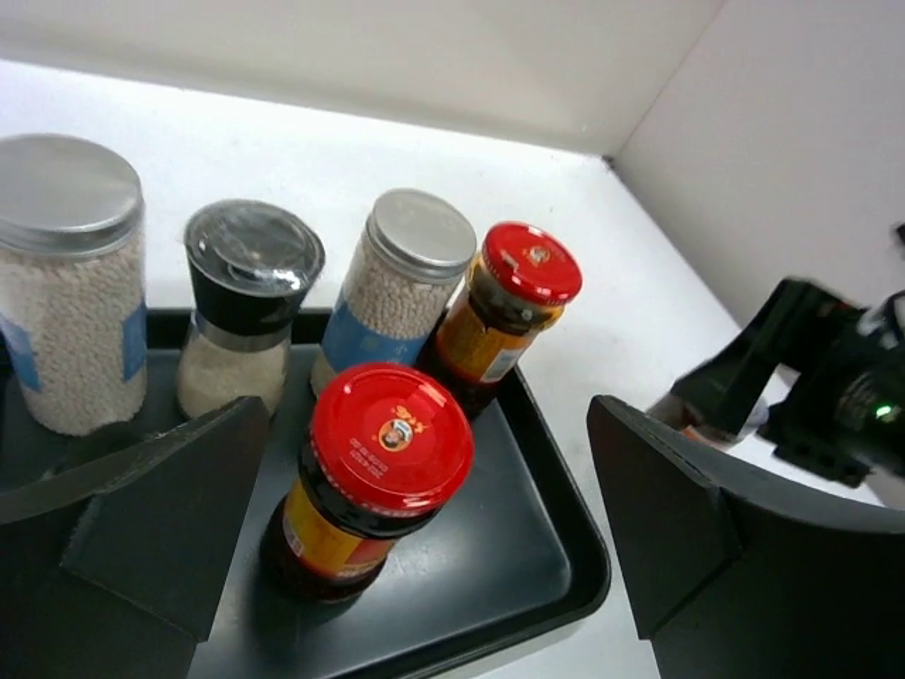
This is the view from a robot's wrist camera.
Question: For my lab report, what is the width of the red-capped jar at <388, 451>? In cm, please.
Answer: Roughly 6 cm.

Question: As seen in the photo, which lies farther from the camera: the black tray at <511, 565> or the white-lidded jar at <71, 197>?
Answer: The black tray.

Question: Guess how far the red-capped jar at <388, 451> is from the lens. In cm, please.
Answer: Roughly 21 cm.

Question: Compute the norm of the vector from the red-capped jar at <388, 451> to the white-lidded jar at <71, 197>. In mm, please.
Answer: Roughly 154 mm.

